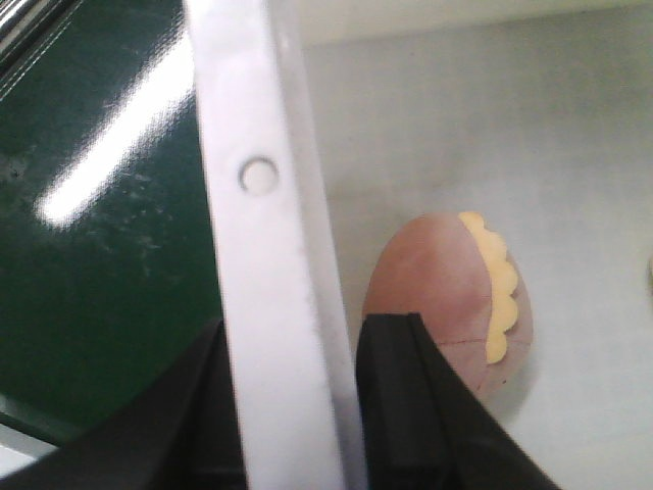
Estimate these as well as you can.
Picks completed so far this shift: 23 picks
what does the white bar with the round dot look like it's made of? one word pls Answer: Plastic
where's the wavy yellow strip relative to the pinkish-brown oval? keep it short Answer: on the oval's right side
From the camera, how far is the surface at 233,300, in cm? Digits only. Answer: 7.5
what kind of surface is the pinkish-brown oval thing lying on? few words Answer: a pale, whitish flat surface
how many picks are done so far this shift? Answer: 23 picks have been completed so far this shift.
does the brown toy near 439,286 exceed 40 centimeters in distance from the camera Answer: no
